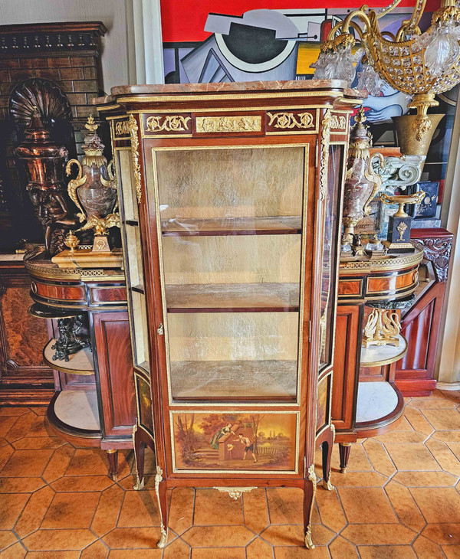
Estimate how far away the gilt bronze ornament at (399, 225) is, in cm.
225.0
